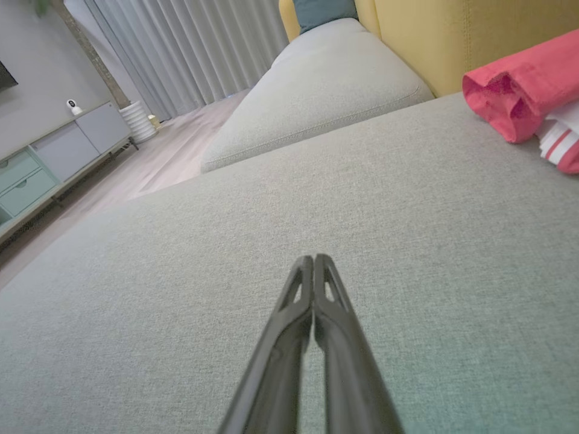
How far does point (206, 333) lie from the point of view of this shot? (in mm) 216
Which of point (208, 44) and the low cabinet at (2, 187) is at the greater distance from the camera? point (208, 44)
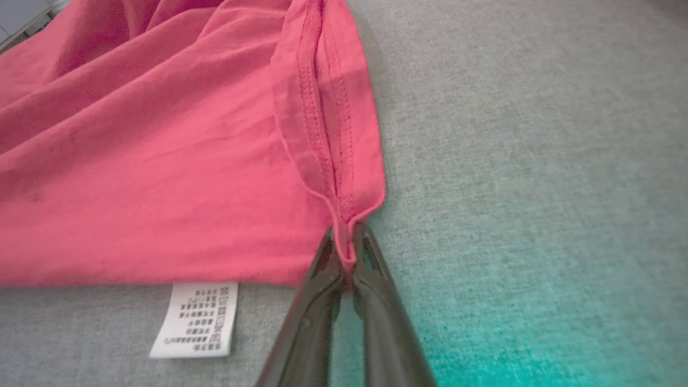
How far does the white care label at (193, 317) lie from the point of view of this shot? (in mm) 95
Which of point (150, 313) and point (327, 39) is at the greater distance from the camera? point (327, 39)
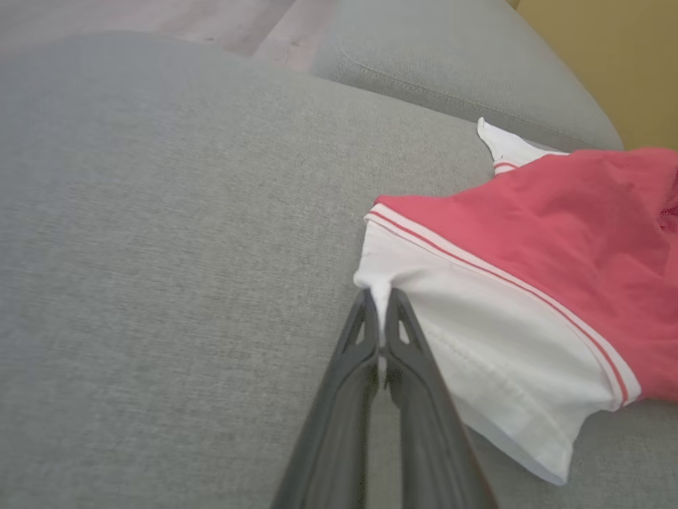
How far does the white sleeve at (494, 353) lie from the point of view of this shot? (in mm) 128
Which of point (631, 125) and point (599, 277) is at the greater distance from the camera? point (631, 125)
